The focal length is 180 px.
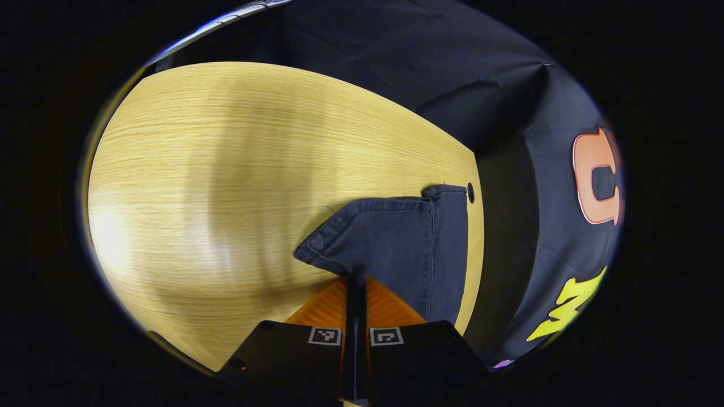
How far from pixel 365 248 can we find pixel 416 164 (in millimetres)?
146

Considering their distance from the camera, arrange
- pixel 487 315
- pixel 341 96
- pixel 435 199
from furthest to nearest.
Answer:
pixel 487 315, pixel 435 199, pixel 341 96

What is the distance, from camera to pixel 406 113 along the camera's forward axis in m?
0.23

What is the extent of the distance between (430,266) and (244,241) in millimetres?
228

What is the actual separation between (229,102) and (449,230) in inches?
13.31

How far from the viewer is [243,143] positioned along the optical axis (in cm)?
9.9

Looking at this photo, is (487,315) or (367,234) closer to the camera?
(367,234)

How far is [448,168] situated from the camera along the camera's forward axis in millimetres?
303

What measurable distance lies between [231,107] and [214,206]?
0.272 ft

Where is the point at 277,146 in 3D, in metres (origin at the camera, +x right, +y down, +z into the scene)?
(-0.061, -0.050, 0.115)

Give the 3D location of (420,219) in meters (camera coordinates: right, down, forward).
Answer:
(0.074, 0.018, 0.215)

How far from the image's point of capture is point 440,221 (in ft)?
0.82

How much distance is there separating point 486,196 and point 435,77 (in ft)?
1.49

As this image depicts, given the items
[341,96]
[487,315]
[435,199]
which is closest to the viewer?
[341,96]

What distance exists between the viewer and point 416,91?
45.9 cm

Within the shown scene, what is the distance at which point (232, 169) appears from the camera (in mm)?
95

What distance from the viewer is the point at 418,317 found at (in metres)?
0.08

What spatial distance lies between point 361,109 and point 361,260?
174mm

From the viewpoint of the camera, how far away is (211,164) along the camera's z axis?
3.32 inches

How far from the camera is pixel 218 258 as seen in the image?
0.278 ft

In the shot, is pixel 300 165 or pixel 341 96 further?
pixel 341 96

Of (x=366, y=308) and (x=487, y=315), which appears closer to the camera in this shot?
(x=366, y=308)

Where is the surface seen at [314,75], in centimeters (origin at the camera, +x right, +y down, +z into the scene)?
(-4.7, -15.2, 13.4)
